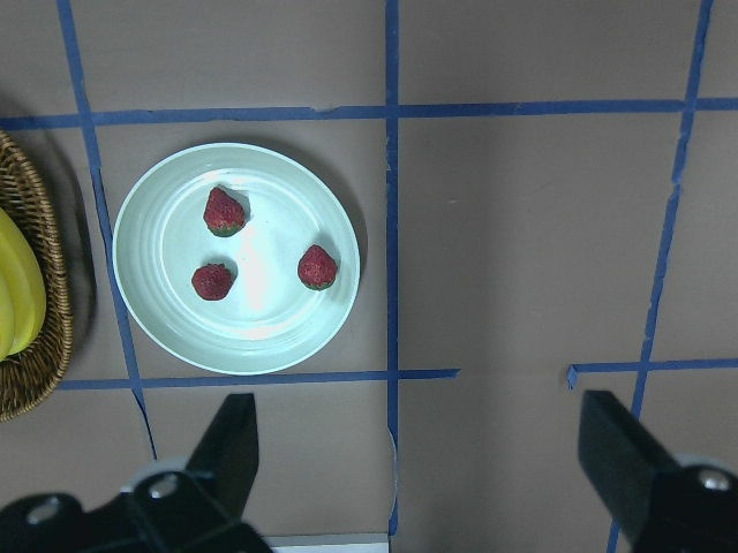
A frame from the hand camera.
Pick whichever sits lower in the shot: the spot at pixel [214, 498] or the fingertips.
the spot at pixel [214, 498]
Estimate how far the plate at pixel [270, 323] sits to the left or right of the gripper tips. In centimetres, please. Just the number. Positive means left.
11.2
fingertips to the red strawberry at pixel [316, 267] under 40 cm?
yep
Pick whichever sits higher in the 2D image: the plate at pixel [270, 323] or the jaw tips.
the plate at pixel [270, 323]
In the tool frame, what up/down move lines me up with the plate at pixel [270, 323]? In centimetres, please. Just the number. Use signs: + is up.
-6.8
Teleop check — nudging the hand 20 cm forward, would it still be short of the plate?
yep
